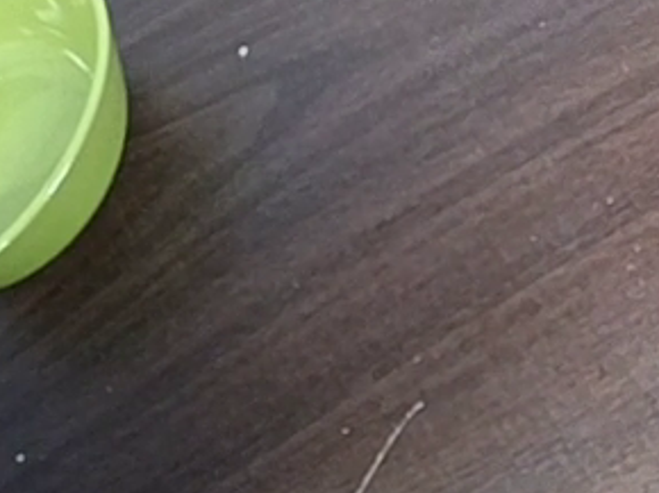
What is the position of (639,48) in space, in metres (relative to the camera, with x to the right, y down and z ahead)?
(0.093, -0.064, 0.219)

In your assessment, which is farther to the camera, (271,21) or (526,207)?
(271,21)

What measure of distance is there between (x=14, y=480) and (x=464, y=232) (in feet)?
0.505

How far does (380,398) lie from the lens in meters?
0.202

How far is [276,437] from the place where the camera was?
8.03 inches

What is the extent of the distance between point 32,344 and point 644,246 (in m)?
0.184

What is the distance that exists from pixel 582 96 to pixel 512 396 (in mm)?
92

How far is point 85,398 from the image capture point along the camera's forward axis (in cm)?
21.8

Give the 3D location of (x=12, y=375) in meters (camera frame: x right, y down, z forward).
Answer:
(-0.100, 0.037, 0.225)

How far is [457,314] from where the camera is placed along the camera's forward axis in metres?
0.205

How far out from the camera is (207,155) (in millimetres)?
233

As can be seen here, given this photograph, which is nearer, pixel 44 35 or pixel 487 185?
pixel 487 185

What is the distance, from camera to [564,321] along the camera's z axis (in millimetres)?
199

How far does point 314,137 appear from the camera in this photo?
22.8 cm

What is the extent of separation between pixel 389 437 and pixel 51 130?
0.145 metres

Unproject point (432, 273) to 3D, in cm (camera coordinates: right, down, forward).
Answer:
(2.8, 0.7, 20.9)

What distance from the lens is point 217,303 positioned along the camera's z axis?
218mm

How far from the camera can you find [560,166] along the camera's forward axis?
0.696 ft

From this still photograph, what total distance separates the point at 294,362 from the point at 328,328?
0.044ft

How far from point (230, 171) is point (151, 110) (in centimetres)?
3.7

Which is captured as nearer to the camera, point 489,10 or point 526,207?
point 526,207
